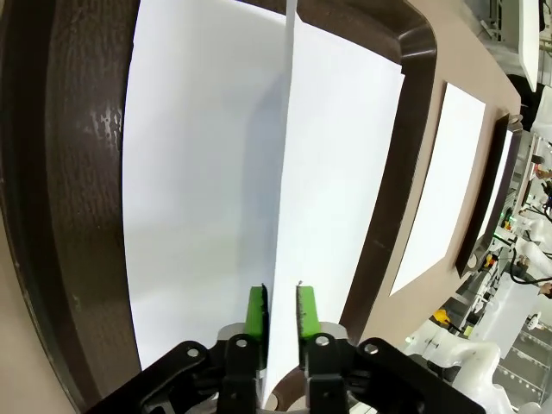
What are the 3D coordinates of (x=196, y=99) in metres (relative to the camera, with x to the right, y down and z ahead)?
(-0.038, -0.054, 0.142)

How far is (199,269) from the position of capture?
0.596ft

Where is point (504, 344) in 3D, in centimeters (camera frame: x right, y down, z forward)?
(178.5, 104.4, 177.1)

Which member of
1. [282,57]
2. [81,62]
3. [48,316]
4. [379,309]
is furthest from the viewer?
[379,309]

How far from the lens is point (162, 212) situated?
0.15 meters

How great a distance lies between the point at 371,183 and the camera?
0.26 meters

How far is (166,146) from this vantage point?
142 millimetres

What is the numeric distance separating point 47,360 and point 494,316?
2675 millimetres

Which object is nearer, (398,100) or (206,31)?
(206,31)

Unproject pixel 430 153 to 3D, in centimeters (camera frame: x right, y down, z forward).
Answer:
(18.6, -6.7, 33.5)

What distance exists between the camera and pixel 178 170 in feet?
0.50

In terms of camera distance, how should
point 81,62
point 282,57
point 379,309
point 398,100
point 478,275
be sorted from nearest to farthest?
point 81,62, point 282,57, point 398,100, point 379,309, point 478,275

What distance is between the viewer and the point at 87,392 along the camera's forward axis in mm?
154

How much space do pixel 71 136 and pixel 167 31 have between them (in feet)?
0.21

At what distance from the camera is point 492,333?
1.87 metres

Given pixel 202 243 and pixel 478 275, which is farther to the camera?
pixel 478 275

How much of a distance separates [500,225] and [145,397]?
9.512ft

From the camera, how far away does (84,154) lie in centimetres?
12.0

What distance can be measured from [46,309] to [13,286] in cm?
2.2

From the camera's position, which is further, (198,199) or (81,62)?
(198,199)

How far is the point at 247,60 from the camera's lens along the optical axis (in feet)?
0.49

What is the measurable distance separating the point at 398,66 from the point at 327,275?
0.632ft

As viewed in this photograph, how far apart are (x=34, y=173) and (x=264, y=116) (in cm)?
12.3
